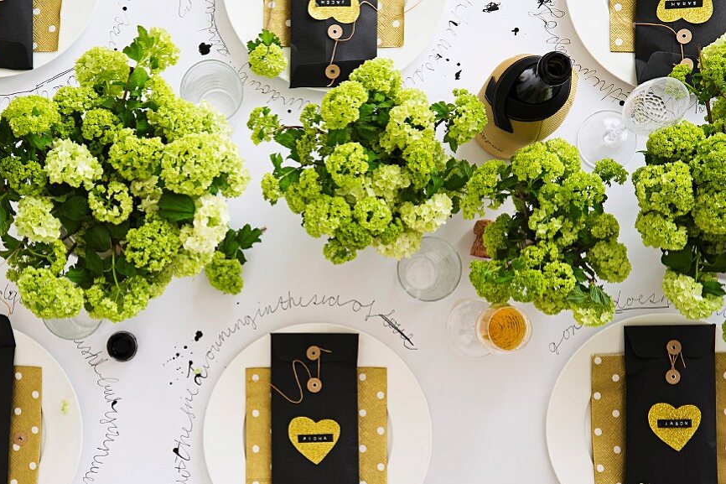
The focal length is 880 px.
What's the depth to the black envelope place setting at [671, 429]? approximately 100.7 cm
